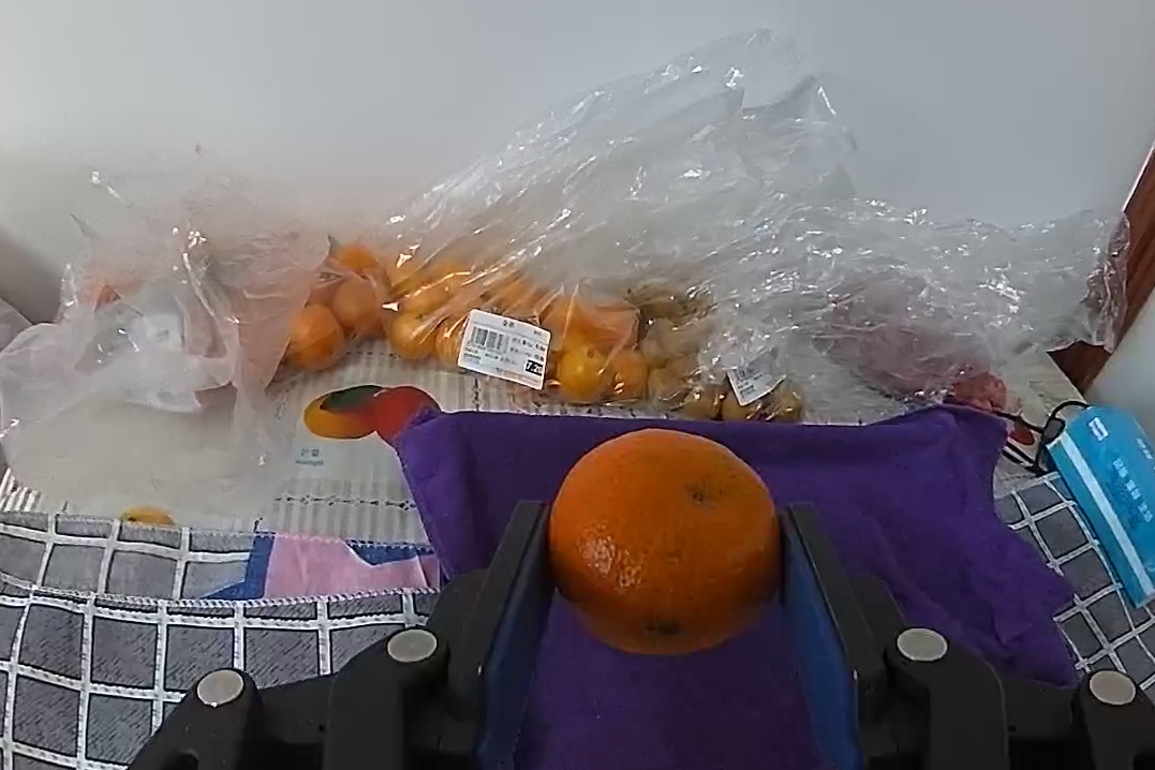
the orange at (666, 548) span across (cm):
3.9
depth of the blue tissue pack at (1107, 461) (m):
0.414
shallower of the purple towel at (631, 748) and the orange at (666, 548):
orange
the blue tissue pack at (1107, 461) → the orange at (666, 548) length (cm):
46.4
